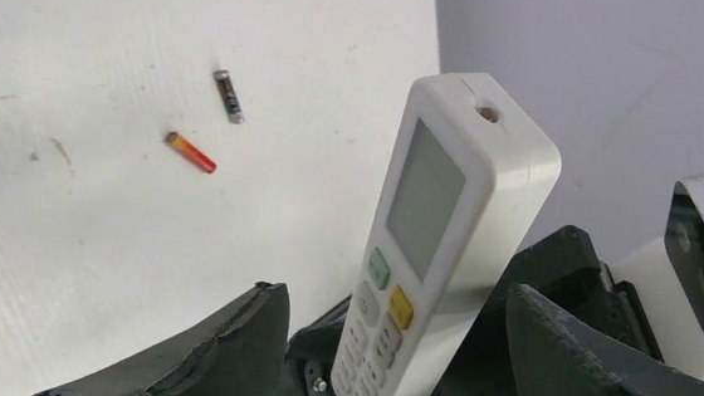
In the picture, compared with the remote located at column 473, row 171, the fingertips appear lower.
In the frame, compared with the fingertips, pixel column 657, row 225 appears higher.
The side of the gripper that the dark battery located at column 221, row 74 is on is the left.
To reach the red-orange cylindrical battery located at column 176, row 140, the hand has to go left.
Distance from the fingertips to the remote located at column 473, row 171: 5.1 cm.
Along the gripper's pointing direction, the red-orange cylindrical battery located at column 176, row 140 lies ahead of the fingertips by 22.0 cm.
